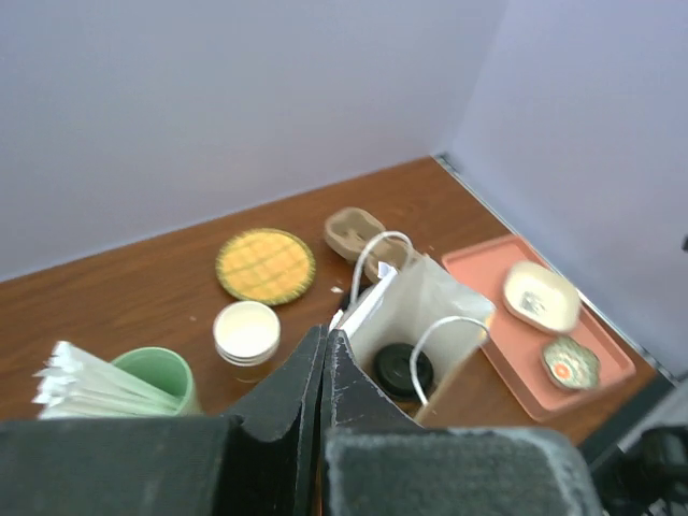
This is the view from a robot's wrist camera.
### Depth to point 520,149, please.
969mm

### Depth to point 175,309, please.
714mm

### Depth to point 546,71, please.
853mm

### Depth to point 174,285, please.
743mm

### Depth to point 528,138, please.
942mm

